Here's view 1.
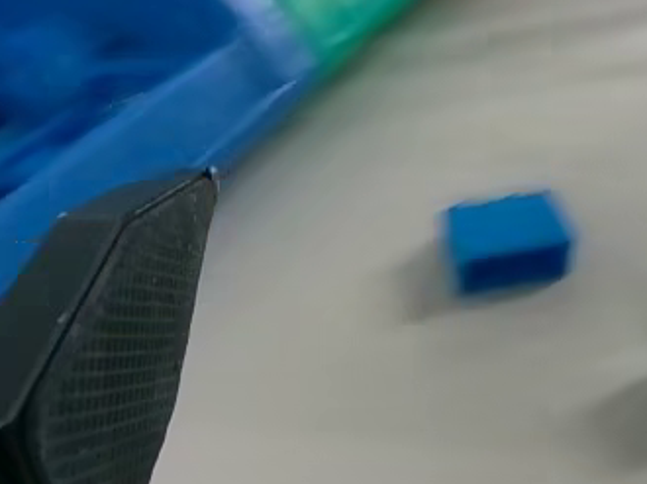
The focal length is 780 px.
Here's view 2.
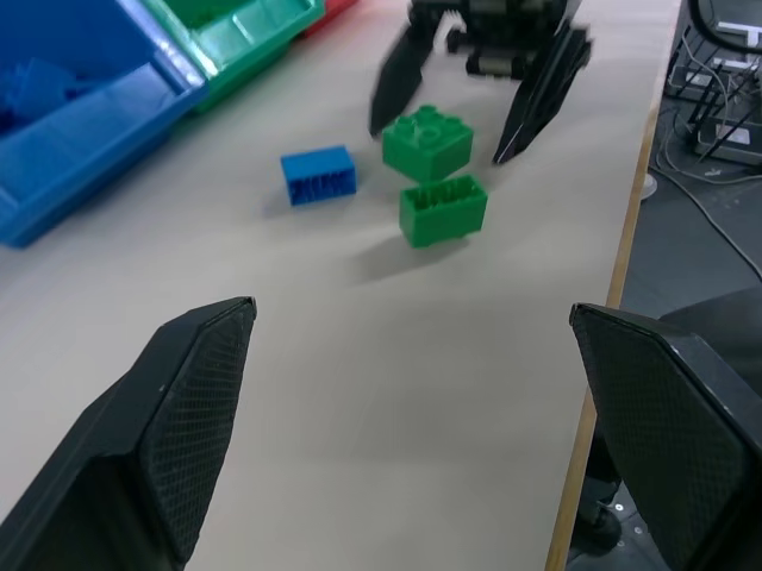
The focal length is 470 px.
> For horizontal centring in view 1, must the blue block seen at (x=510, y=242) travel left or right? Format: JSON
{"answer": "left"}
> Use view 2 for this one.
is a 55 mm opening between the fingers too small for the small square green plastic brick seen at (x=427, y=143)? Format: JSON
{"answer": false}
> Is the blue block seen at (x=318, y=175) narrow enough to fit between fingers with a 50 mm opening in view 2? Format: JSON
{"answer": true}
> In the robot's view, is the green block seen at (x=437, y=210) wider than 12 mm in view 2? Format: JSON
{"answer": true}
